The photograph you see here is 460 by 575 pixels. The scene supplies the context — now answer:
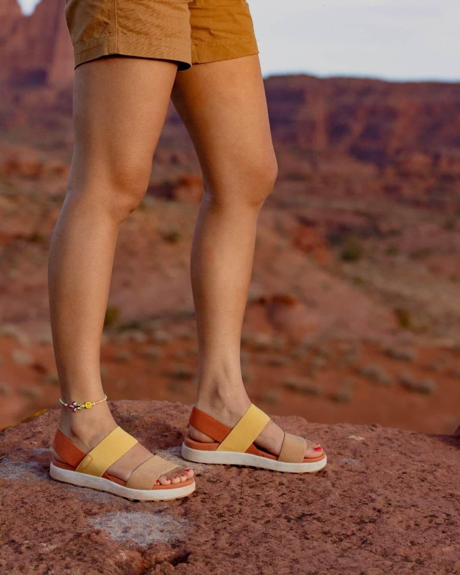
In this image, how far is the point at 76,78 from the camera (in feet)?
5.12

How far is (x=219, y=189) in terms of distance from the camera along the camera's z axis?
180cm

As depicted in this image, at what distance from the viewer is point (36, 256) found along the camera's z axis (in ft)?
54.4

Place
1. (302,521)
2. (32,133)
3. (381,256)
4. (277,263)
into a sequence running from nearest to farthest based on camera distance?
(302,521), (277,263), (381,256), (32,133)

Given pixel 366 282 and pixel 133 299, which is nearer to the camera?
pixel 133 299

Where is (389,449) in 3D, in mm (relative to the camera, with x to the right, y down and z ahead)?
(560, 572, 2186)

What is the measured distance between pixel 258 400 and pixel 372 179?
131 ft

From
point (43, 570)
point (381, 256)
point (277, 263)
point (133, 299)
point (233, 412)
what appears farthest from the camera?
point (381, 256)

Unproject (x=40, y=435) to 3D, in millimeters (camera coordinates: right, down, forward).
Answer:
(-637, 500, 2092)

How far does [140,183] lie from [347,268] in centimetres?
2123

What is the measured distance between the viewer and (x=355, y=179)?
149ft

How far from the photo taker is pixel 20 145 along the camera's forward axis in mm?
45719

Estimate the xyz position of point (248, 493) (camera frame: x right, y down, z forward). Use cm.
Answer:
(5, 56, 169)

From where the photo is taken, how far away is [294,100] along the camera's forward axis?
64438 millimetres

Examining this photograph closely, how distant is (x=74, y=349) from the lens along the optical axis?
62.4 inches

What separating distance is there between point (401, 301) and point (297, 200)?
20468mm

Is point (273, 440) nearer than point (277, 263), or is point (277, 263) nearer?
point (273, 440)

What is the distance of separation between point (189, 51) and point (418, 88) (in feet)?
216

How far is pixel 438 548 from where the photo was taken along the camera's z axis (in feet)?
4.69

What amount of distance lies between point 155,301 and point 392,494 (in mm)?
13258

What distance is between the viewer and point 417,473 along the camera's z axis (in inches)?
77.5

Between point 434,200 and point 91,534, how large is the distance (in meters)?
42.0

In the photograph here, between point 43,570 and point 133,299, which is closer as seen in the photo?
point 43,570
